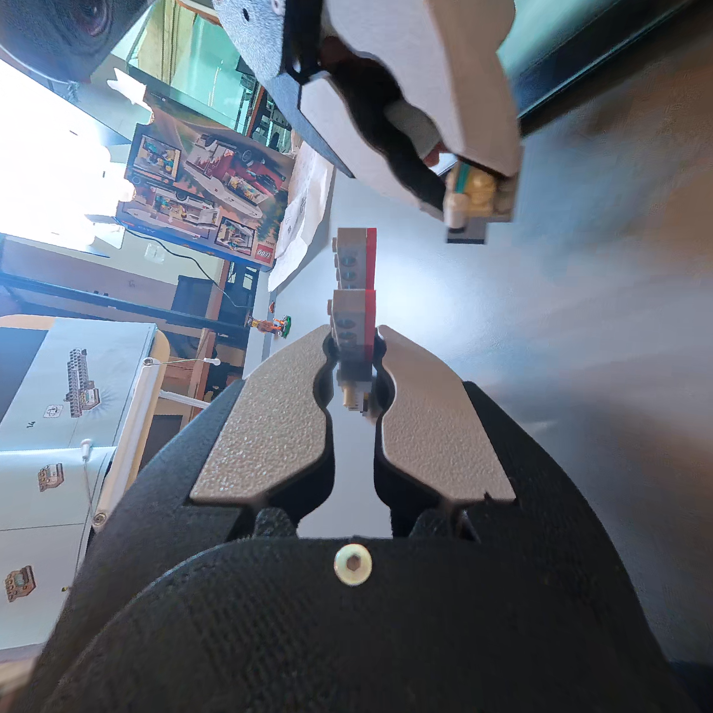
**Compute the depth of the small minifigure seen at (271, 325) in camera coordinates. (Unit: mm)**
480 millimetres

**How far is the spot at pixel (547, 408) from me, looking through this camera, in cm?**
12.1 centimetres

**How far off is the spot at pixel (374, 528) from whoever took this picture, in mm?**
196 millimetres

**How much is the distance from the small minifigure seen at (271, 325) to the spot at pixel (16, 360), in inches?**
12.6 inches

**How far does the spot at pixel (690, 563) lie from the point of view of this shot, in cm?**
8.3 centimetres

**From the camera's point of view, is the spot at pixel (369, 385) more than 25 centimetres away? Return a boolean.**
false

